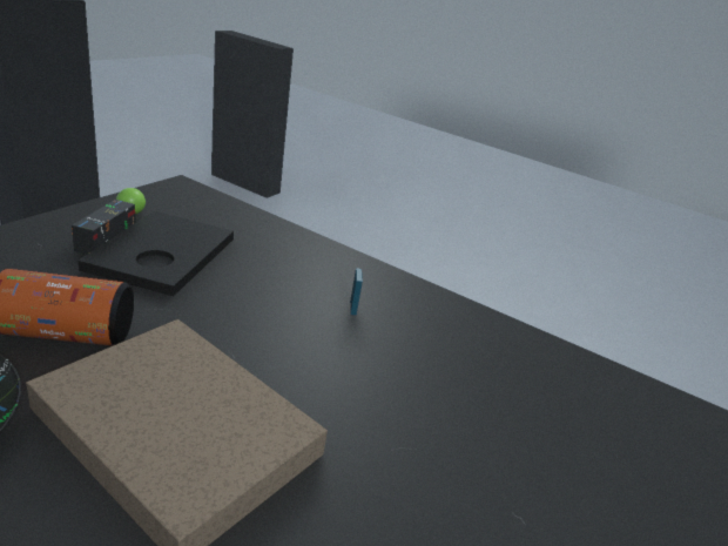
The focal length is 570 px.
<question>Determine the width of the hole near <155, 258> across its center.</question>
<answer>about 46 mm</answer>
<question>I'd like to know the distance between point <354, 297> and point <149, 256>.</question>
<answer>about 276 mm</answer>
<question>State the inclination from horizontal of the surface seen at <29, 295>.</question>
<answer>about 39 deg</answer>
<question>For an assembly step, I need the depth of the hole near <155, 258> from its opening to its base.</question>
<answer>about 8 mm</answer>
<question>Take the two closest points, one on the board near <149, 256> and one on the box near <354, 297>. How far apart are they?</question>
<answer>about 199 mm</answer>
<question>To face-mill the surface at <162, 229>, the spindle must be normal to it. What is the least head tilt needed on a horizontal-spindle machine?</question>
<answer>about 90 deg</answer>
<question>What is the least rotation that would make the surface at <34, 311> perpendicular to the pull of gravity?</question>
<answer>about 66 deg</answer>
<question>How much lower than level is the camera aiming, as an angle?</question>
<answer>about 29 deg</answer>
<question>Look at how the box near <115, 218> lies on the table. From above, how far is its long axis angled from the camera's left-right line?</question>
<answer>about 78 deg</answer>
